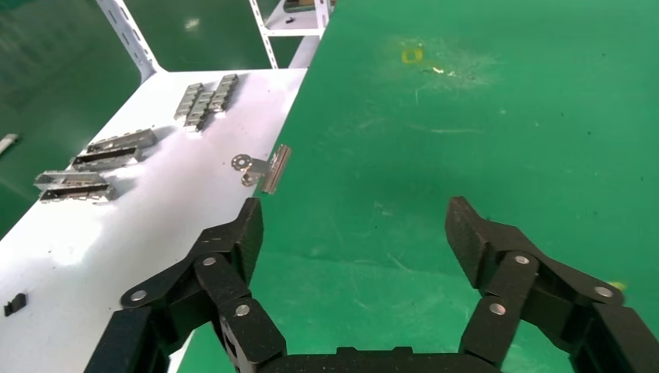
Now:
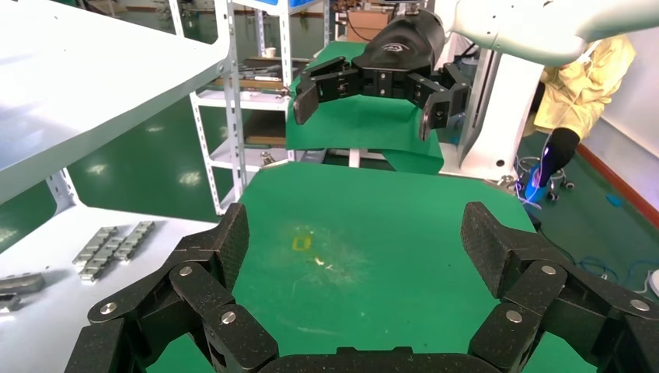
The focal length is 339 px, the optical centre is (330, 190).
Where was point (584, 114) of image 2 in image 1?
out of view
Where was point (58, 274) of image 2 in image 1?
[165, 130]
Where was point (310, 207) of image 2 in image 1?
[411, 20]
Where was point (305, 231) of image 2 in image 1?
[412, 45]
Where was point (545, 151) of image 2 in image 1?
out of view
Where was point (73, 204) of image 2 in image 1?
[154, 71]
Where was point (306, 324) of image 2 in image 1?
[440, 126]
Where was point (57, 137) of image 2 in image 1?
out of view
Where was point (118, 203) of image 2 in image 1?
hidden
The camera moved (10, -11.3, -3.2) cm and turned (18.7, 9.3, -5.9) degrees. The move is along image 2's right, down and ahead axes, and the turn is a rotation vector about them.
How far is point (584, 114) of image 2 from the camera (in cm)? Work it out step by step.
Match in image 1: out of view, so can't triangulate
Depth by eye ≈ 202.8 cm
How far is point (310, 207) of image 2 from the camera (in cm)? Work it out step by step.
Match in image 1: (411, 20)
Lens distortion: small
With the camera's turn undone = (411, 20) rotated by (-18.7, -9.3, 5.9) degrees = (359, 151)
Shift in y = 151 - 207 = -56 px
Pixels from centre = 151 - 190 = -39 px
Depth = (focal length · move down - pixels from centre · move ahead) / shift = (339 · (-11.3) - (-39) · (-3.2)) / (-56) = (-3830.7 - 124.8) / (-56) = -3955.5 / (-56) = 70.6 cm
